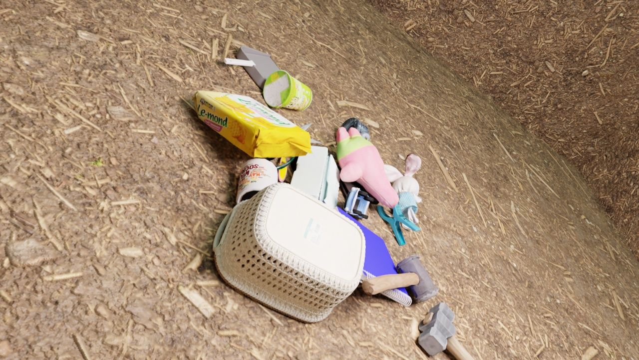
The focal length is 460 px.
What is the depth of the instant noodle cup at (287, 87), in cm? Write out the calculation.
Endpoints: (262, 91), (311, 92)
Physical size: about 13.2 cm
Apparent size = sqrt((311 - 262)^2 + (92 - 91)^2) = 49 px
Depth = focal length * physical size / apparent size = 460 * 13.2 / 49 = 123.9 cm
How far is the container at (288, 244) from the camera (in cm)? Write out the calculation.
Endpoints: (225, 216), (355, 289)
Physical size: about 25.4 cm
Apparent size = sqrt((355 - 225)^2 + (289 - 216)^2) = 149 px
Depth = focal length * physical size / apparent size = 460 * 25.4 / 149 = 78.4 cm
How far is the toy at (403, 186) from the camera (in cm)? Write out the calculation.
Endpoints: (390, 165), (415, 224)
Physical size: about 17.5 cm
Apparent size = sqrt((415 - 390)^2 + (224 - 165)^2) = 64 px
Depth = focal length * physical size / apparent size = 460 * 17.5 / 64 = 125.8 cm
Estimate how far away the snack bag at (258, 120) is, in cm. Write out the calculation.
Endpoints: (198, 90), (303, 155)
Physical size: about 25.9 cm
Apparent size = sqrt((303 - 198)^2 + (155 - 90)^2) = 123 px
Depth = focal length * physical size / apparent size = 460 * 25.9 / 123 = 96.9 cm
